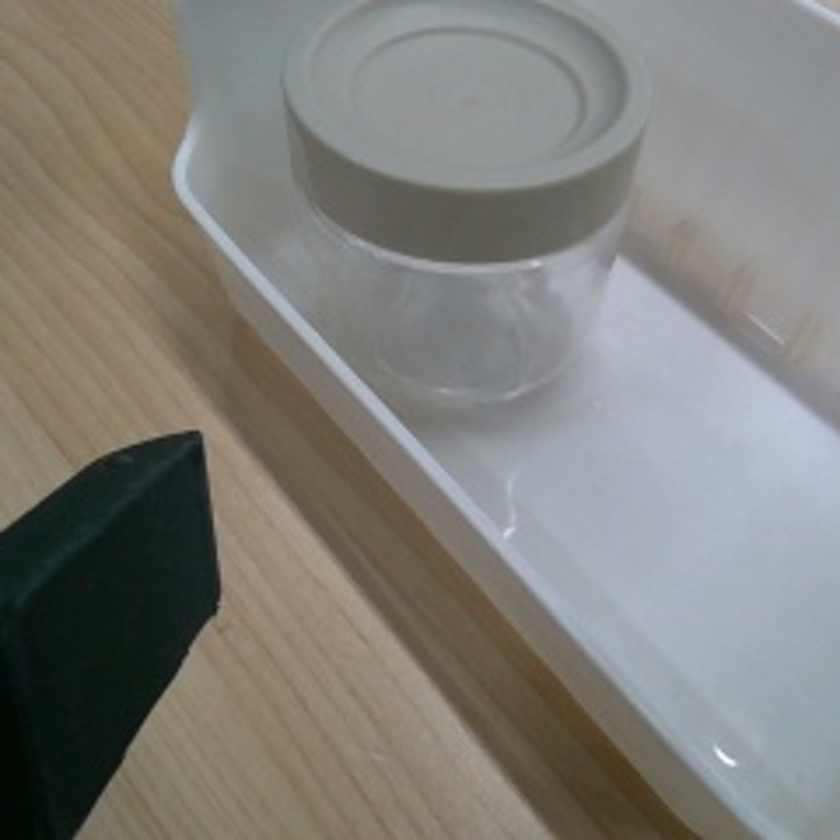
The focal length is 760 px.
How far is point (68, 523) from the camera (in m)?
0.067
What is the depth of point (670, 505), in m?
0.207
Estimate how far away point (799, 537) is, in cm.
20.5
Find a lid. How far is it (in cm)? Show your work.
Pixel: (470, 103)
Edges: (295, 131), (642, 131)
Size in the image = 642 - 295 = 347 px
Real size: about 6.9 cm
Distance from the camera = focal length * real size / size in the image = 760 * 6.9 / 347 = 15.1 cm
